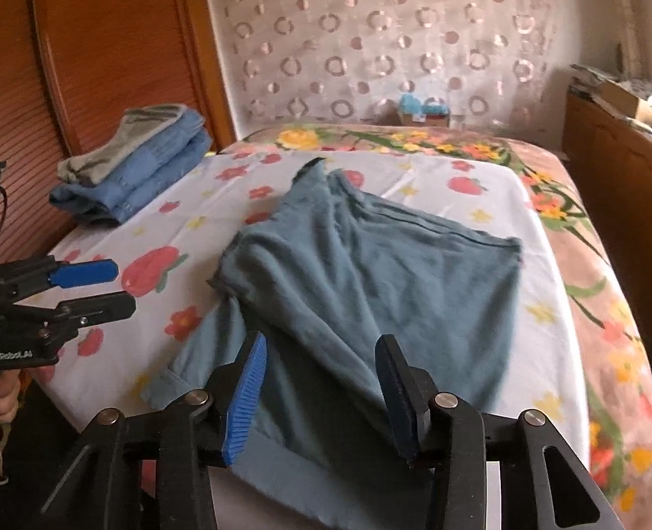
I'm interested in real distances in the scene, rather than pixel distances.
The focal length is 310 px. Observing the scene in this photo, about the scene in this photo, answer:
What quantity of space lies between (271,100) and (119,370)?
2284mm

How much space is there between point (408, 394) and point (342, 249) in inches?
7.33

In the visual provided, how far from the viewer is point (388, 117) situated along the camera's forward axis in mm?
1900

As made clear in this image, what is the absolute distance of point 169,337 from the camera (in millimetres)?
219

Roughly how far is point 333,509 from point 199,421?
3.77 inches

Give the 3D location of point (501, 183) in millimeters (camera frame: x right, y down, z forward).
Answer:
(230, -106, 346)

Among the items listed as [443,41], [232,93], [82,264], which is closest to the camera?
[82,264]

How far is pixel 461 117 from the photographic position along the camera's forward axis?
5.599 ft

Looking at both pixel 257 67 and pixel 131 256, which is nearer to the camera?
pixel 131 256

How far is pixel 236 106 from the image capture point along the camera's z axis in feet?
7.048

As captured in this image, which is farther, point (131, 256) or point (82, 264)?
point (131, 256)

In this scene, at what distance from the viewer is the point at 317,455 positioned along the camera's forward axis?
0.459ft

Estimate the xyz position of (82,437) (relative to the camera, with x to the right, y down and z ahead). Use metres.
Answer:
(-0.062, 0.045, 0.051)

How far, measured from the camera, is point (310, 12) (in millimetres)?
1518

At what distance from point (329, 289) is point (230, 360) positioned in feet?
0.294

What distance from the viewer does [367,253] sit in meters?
0.262

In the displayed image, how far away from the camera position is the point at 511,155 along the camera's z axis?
1.042m

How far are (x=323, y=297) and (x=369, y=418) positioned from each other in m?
0.099

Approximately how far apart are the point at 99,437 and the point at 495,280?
0.257 meters

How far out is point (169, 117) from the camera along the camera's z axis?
443 millimetres

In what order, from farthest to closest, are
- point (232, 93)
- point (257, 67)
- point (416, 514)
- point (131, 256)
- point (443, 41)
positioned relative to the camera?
point (232, 93) > point (257, 67) > point (443, 41) > point (131, 256) > point (416, 514)

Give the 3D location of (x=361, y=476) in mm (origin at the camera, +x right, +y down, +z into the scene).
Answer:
(18, 105, 126)
